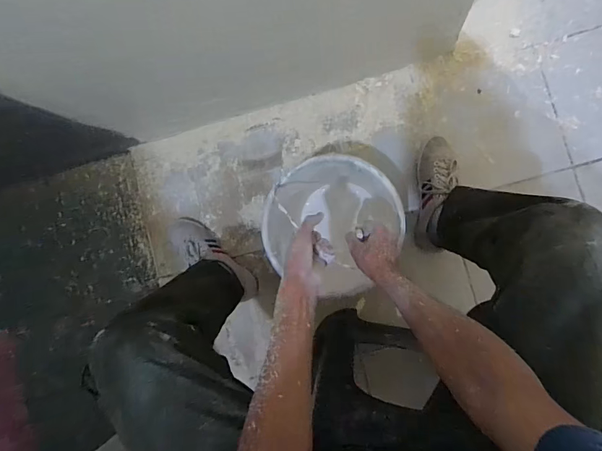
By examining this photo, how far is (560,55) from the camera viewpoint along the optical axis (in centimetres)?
88.3

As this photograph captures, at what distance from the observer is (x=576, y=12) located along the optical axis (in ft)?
2.87

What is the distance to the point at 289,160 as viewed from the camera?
1016mm

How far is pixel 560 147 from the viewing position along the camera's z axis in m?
0.88

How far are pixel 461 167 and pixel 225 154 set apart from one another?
598 mm

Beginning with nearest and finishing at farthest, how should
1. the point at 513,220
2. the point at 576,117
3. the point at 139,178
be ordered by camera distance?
the point at 513,220 → the point at 576,117 → the point at 139,178

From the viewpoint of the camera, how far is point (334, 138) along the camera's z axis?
993mm

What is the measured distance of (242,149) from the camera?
1046mm

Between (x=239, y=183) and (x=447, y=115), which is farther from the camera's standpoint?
(x=239, y=183)

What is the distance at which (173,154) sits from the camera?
1082 mm

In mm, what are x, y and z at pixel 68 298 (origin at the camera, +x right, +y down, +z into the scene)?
(-626, 196, 1164)

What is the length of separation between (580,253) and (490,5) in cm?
76.6

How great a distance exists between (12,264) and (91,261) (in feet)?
0.57

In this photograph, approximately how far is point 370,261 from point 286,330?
0.613 ft

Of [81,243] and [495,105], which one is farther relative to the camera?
[81,243]

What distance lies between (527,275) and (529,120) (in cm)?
61.2

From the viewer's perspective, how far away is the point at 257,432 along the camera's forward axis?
428mm

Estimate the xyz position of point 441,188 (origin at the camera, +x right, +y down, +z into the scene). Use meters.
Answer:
(0.312, -0.082, 0.857)

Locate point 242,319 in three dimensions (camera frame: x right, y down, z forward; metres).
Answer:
(-0.147, 0.239, 1.063)

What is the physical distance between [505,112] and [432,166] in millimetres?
238

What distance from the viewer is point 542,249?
444 mm

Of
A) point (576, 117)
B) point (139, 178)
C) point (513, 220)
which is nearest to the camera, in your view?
point (513, 220)
